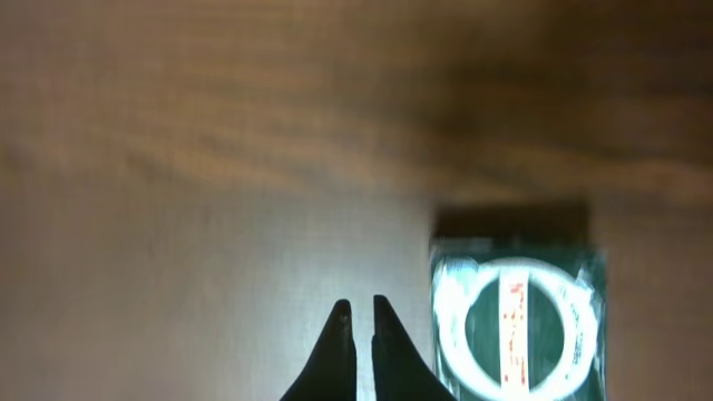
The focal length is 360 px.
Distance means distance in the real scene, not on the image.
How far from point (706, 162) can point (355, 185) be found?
140mm

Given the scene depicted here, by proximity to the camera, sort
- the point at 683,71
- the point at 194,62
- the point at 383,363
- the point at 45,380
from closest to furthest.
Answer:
1. the point at 383,363
2. the point at 683,71
3. the point at 194,62
4. the point at 45,380

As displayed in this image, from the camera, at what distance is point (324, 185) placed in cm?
17.0

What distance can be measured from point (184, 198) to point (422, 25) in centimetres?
14.1

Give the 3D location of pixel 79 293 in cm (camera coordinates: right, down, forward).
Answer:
(-15.5, 5.3, 20.2)

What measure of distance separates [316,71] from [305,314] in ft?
0.380

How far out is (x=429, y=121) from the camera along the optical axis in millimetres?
158

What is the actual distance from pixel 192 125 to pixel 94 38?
7.2 centimetres

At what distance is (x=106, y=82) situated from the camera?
0.612 ft

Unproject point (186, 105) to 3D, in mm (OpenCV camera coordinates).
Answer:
(-83, -47, 179)

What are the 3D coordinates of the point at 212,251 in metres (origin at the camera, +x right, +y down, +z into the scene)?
(-0.072, 0.027, 0.184)

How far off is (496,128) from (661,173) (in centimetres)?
6.6

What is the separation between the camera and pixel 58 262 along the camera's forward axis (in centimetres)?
20.3

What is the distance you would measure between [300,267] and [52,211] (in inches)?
5.79

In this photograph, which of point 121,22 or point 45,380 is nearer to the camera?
point 121,22

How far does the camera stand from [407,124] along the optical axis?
16.0 cm

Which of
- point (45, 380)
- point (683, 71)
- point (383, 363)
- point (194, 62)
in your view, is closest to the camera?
point (383, 363)

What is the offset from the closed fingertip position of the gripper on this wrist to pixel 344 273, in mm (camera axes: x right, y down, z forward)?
(-4, 1, 77)

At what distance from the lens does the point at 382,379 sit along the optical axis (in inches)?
2.38

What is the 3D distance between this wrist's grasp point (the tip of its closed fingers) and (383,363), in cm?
3.3

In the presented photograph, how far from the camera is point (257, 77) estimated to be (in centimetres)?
17.1

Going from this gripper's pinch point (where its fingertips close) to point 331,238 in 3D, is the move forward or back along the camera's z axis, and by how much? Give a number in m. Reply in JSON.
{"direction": "forward", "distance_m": 0.077}

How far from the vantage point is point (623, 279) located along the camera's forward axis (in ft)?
0.490

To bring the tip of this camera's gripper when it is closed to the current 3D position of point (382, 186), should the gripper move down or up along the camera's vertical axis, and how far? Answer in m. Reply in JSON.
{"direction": "up", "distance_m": 0.040}

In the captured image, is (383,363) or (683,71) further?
(683,71)

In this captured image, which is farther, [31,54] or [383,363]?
[31,54]

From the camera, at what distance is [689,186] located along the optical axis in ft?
0.465
